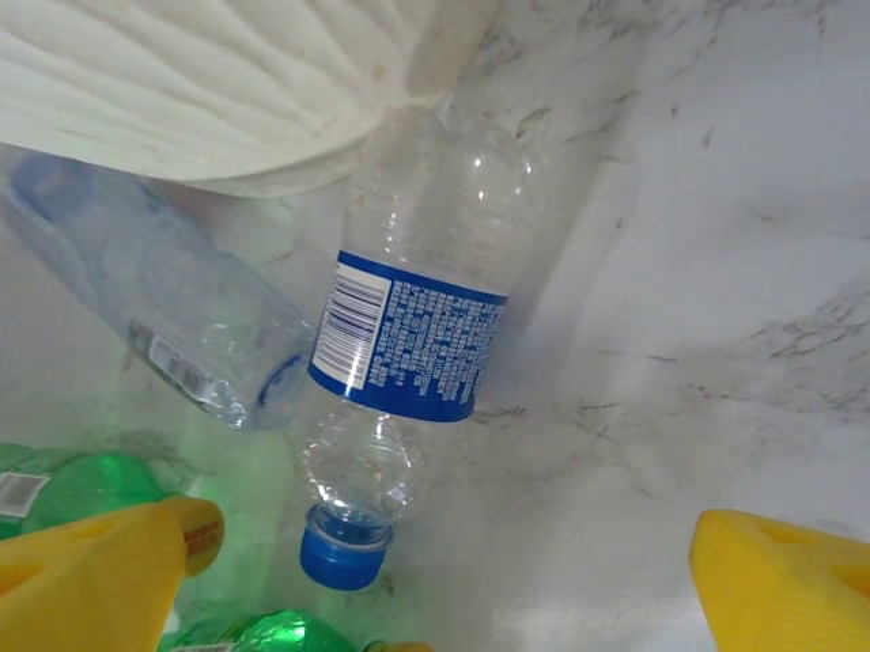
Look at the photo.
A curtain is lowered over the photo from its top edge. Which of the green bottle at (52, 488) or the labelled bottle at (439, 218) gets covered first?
the labelled bottle
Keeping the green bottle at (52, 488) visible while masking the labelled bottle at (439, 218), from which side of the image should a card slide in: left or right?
right
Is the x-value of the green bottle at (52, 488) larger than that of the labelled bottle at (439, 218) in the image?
no
